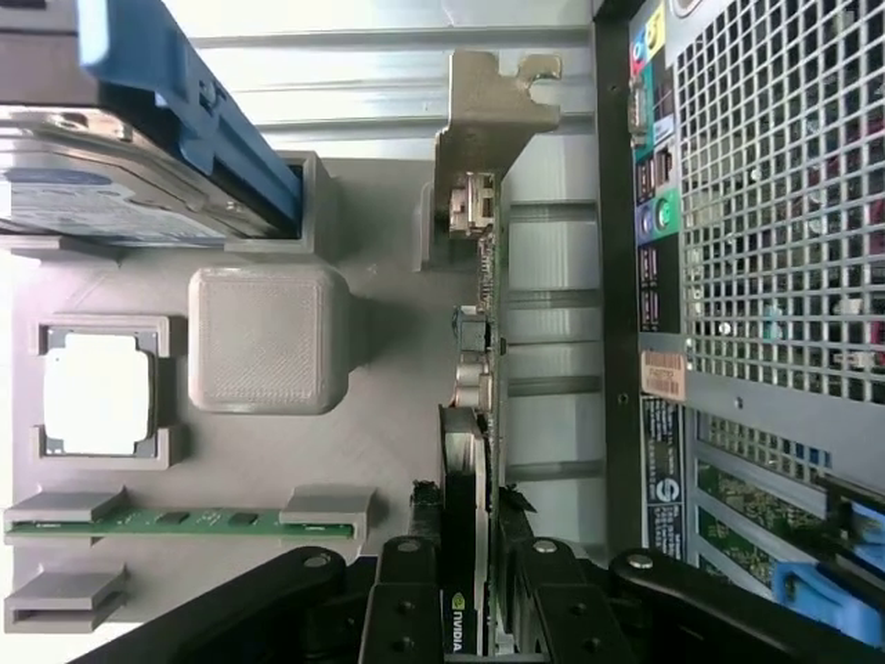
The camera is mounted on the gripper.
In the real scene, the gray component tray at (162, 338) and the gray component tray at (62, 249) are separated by 1.9 in, point to point.
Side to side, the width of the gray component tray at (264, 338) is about 1.2 in.
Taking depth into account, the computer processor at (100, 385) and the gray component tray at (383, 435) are 4.7 in apart.
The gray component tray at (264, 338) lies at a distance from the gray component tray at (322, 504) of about 5.8 in.
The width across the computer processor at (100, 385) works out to 1.8 in.
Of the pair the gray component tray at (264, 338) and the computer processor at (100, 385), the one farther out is the computer processor.
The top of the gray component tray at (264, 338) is 5.8 in above the tabletop.
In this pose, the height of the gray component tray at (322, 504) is 1.3 in.
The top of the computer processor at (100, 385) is 1.0 in above the tabletop.
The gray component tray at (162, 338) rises 0.9 in from the tabletop.
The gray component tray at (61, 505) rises 1.4 in from the tabletop.
